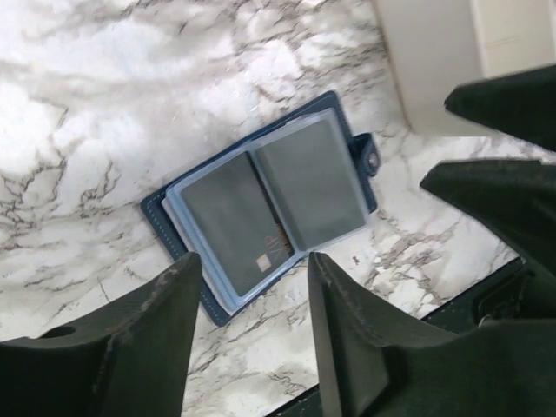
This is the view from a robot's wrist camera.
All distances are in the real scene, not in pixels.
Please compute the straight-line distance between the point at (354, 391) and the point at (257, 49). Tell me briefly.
I'd say 22.9 centimetres.
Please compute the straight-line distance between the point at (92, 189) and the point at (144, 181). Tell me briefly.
I'd say 2.9 centimetres.
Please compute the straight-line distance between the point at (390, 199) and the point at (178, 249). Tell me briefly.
I'd say 19.5 centimetres.
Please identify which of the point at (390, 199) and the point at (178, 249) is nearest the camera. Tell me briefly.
The point at (178, 249), by the look of it.
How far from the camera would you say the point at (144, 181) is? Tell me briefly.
That's 22.5 centimetres.
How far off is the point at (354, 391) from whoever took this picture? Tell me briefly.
The depth is 7.9 centimetres.
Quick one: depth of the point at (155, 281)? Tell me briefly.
Looks like 10.9 centimetres.
